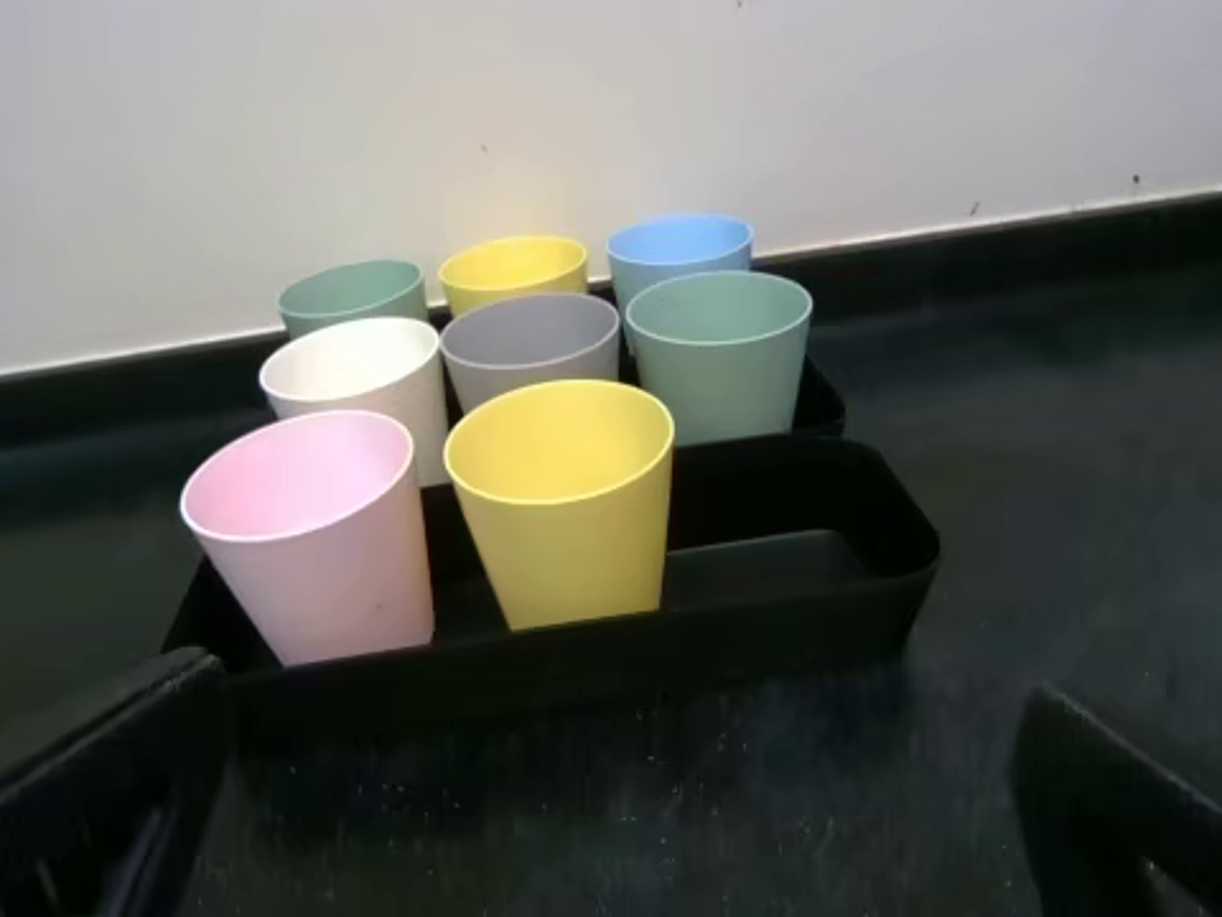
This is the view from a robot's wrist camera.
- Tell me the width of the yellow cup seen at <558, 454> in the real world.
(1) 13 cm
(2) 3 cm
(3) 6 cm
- (3)
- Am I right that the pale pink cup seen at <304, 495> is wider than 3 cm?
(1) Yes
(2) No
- (1)
